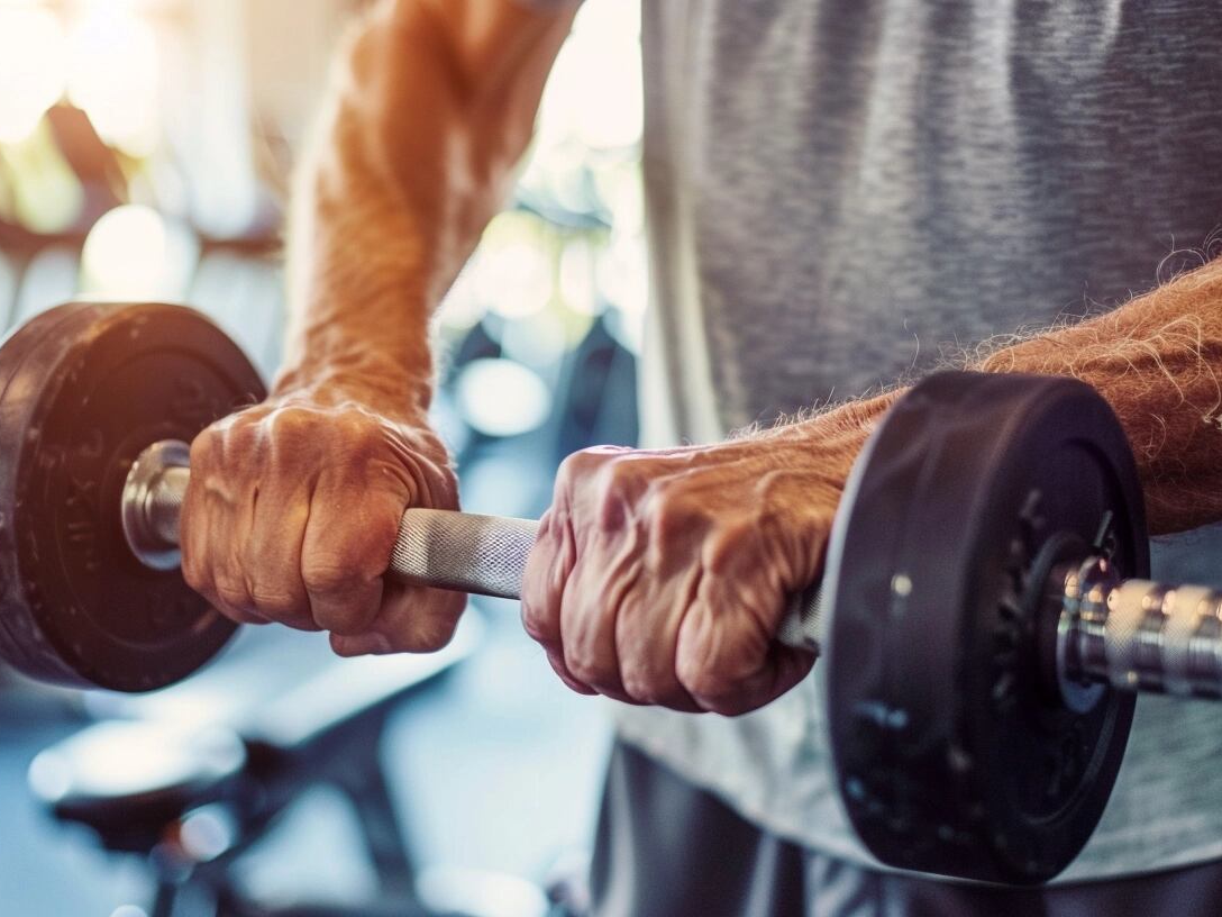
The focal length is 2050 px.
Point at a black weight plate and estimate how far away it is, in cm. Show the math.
Pixel: (973, 624)
Edges: (954, 874), (993, 379)
Apparent span = √((993 - 954)² + (874 - 379)²) = 497 px
Actual span ≈ 19.5 cm
Distance = focal length × actual span / apparent span = 2050 × 19.5 / 497 = 80.4 cm
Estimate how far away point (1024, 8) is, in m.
1.133
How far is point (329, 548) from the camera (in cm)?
104.9
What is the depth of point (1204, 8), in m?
1.074
